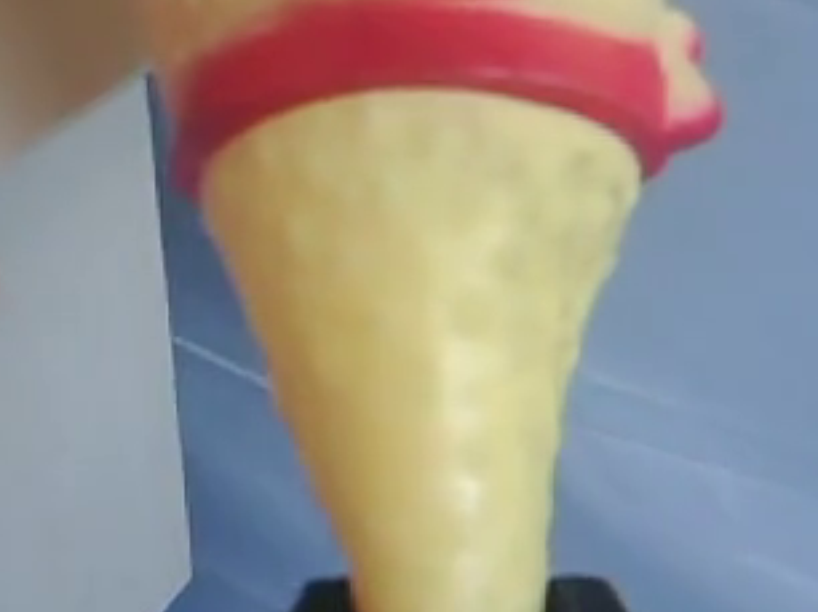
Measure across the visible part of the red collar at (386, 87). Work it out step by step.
Actual size ≈ 4.1 cm
Endpoints: (172, 95), (666, 77)
Size in pixels = √((666 - 172)² + (95 - 77)²) = 494 px
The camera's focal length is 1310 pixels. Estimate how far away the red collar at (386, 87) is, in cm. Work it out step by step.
Depth = focal length · actual size / size in pixels = 1310 · 4.1 / 494 = 10.9 cm
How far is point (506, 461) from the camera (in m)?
0.105
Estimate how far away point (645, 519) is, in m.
0.639
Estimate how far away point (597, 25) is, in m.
0.104
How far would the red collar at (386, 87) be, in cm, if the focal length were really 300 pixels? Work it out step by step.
Depth = focal length · actual size / size in pixels = 300 · 4.1 / 494 = 2.5 cm
